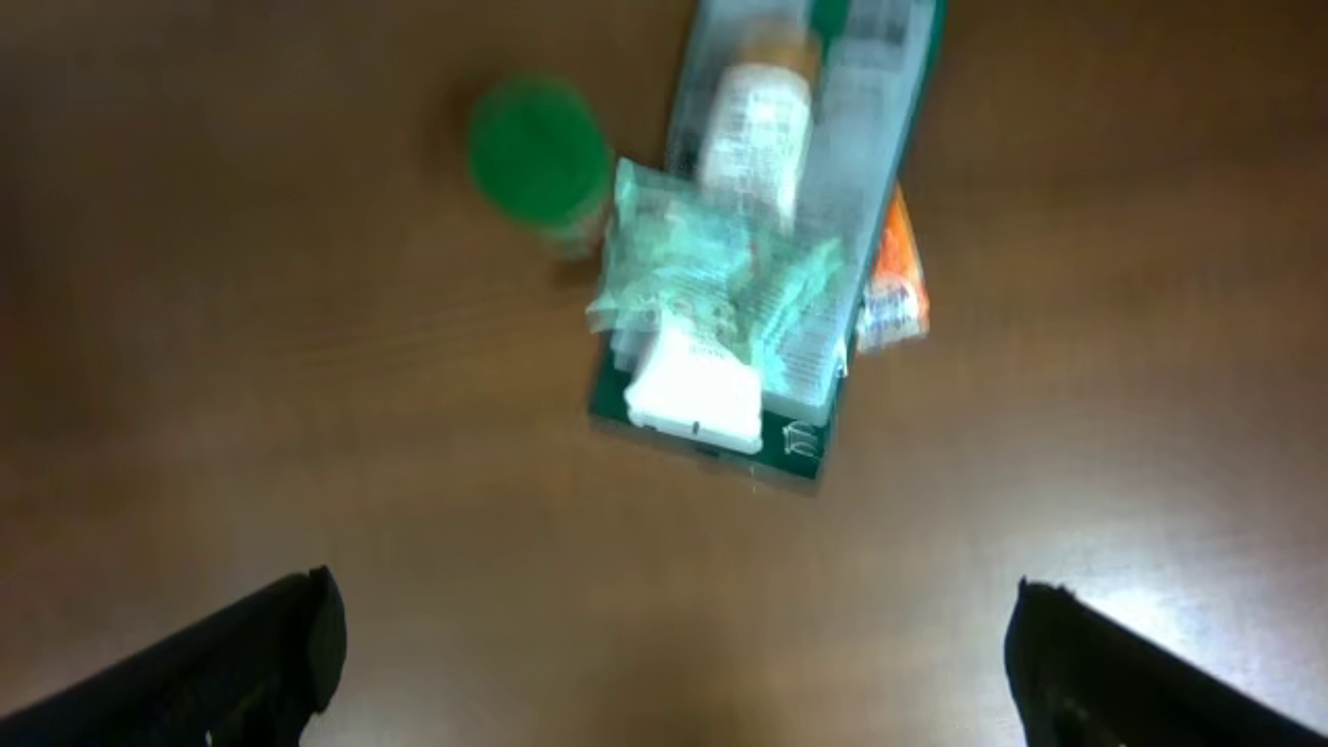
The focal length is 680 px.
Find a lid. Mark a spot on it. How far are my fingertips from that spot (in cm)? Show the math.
Where the fingertips would meet: at (656, 618), depth ≈ 9.5 cm
Lid: at (536, 144), depth ≈ 32.6 cm
Forward = object depth - fingertip depth = 32.6 - 9.5 = 23.1 cm
Right of the fingertips ≈ -5.9 cm
Down from the fingertips ≈ -14.5 cm
Total distance = √(forward² + right² + down²) = √(23.1² + (-5.9)² + (-14.5)²) = 27.9 cm
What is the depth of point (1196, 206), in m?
0.37
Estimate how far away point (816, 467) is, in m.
0.39
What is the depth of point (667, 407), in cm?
37.9
